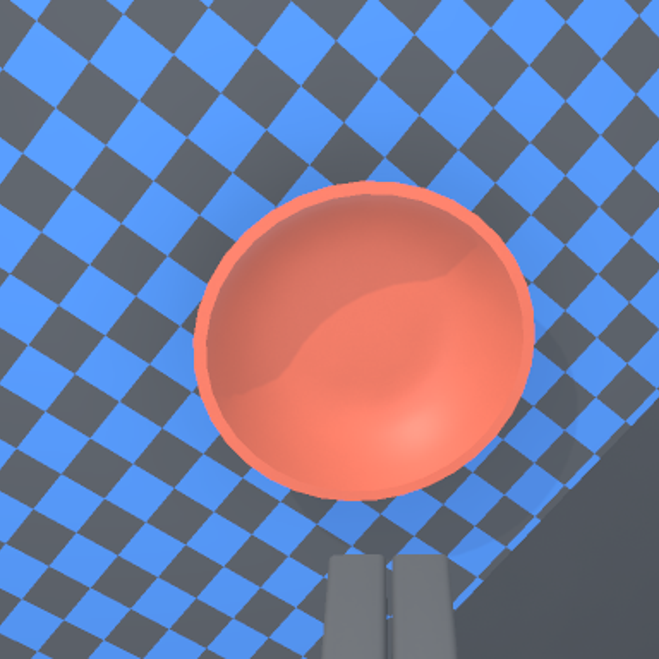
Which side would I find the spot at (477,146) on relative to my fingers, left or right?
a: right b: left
a: right
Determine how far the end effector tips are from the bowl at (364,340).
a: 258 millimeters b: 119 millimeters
b: 119 millimeters
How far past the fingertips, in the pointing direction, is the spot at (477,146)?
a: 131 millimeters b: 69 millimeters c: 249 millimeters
a: 131 millimeters
